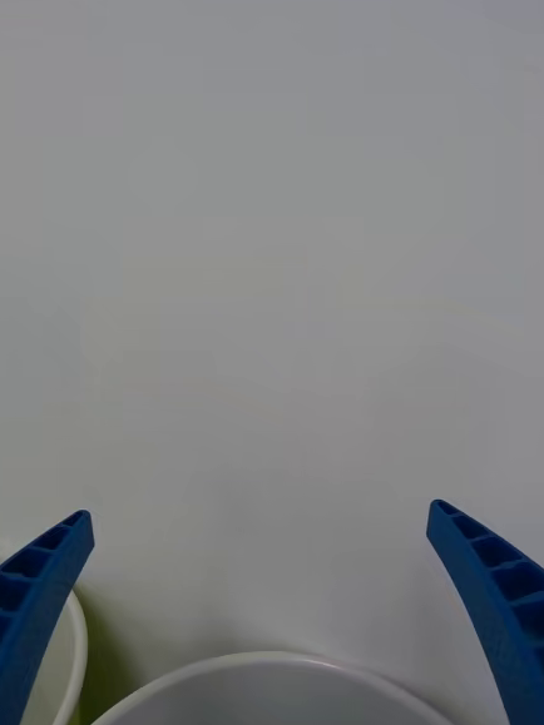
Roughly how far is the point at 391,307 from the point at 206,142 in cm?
11.5

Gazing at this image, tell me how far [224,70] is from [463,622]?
0.27 m

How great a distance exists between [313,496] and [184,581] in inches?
3.74

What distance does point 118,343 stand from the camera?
25.5 centimetres

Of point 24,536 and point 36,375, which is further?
point 24,536

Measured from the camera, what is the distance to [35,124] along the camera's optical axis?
26.1 centimetres

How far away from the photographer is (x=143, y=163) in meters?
0.24

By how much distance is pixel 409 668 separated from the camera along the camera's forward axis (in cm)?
22.9

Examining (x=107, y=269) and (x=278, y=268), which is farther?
(x=107, y=269)

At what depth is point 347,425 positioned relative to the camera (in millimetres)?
221

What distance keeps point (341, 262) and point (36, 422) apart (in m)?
0.19

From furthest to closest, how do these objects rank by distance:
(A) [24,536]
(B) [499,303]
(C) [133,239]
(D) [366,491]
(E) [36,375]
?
1. (A) [24,536]
2. (E) [36,375]
3. (C) [133,239]
4. (D) [366,491]
5. (B) [499,303]

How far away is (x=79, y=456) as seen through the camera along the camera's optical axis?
0.885 feet

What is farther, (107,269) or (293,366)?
(107,269)

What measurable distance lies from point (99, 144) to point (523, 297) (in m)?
0.21

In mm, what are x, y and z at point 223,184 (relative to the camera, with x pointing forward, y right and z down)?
(230, -22, -82)

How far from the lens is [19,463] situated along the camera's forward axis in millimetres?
286

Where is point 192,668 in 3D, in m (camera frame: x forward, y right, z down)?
(0.238, -0.040, 0.153)

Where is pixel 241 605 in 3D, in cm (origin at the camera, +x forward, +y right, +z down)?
(25.6, -1.6, 12.9)

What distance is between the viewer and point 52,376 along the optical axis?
0.887 feet

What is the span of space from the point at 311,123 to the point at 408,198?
5.4 centimetres

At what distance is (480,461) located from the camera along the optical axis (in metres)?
0.20

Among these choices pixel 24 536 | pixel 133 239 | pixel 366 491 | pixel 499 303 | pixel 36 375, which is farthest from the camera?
pixel 24 536
